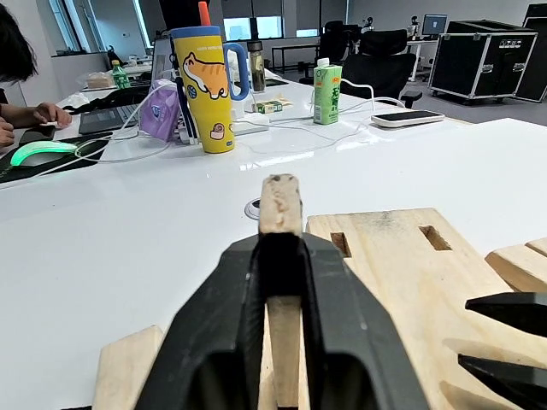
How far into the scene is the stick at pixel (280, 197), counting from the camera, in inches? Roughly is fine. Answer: 3 inches
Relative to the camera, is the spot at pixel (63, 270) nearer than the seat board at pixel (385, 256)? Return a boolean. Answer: false
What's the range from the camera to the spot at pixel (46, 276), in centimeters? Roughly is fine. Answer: 26 centimeters
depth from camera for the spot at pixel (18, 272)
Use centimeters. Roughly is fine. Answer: 27 centimeters
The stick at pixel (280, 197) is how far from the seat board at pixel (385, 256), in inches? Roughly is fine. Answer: 7 inches
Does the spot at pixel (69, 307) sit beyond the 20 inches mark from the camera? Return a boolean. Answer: false
